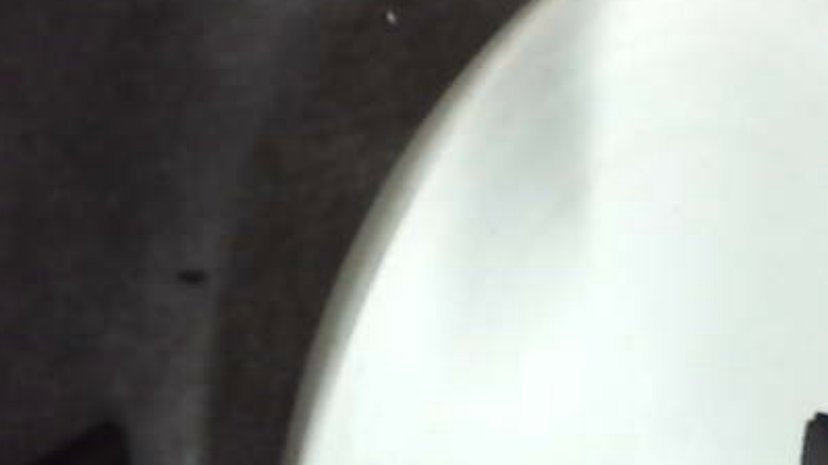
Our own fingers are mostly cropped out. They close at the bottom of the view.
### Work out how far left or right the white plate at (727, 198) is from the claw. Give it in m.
right by 0.050 m

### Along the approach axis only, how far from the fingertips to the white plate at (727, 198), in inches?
2.7 in

